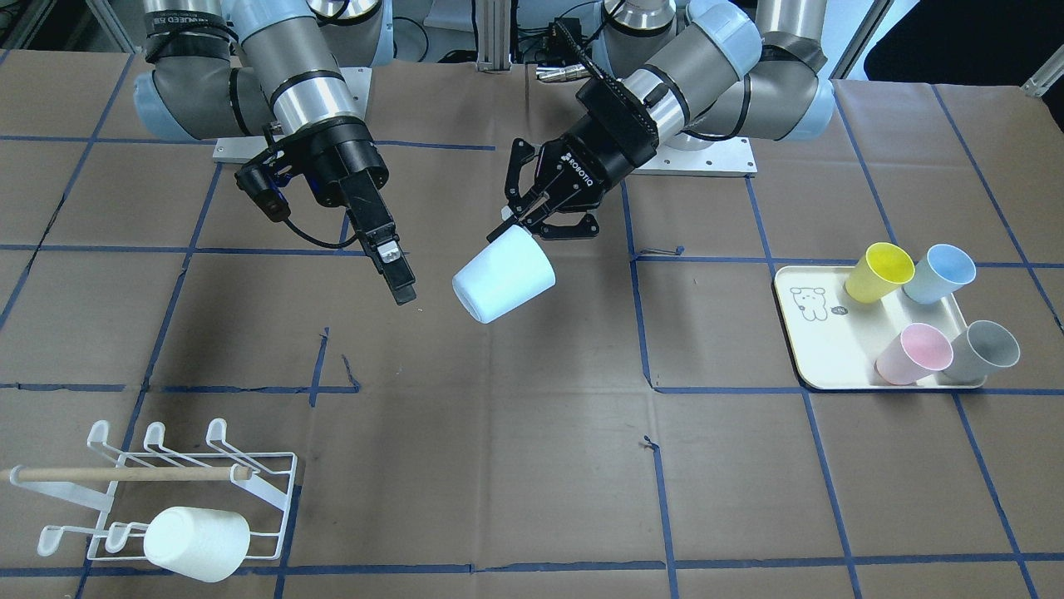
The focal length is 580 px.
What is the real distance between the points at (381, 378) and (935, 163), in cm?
112.3
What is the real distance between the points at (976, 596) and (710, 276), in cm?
55.4
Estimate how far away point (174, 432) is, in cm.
80.0
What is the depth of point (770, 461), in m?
0.826
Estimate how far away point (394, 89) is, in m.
1.159
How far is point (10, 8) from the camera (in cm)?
230.1
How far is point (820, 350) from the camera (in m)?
0.910
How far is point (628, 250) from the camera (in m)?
0.990
